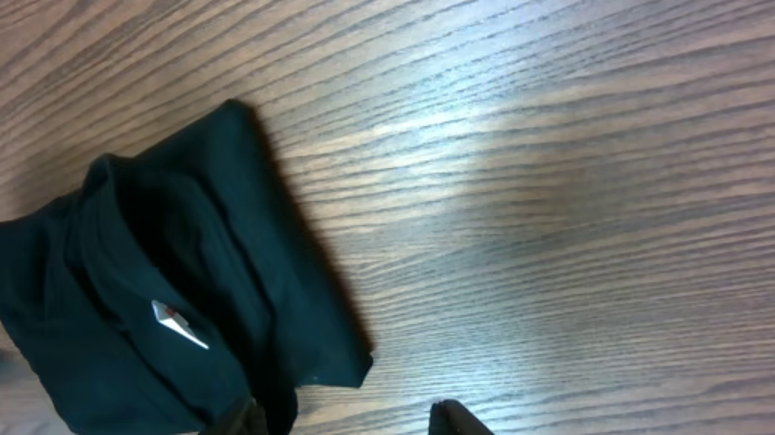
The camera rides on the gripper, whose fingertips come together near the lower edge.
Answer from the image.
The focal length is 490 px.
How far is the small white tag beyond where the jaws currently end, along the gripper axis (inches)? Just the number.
5.8
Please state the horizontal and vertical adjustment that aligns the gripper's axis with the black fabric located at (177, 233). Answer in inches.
3.7 left, 1.3 down
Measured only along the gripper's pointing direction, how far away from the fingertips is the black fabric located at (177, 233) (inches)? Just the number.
7.0
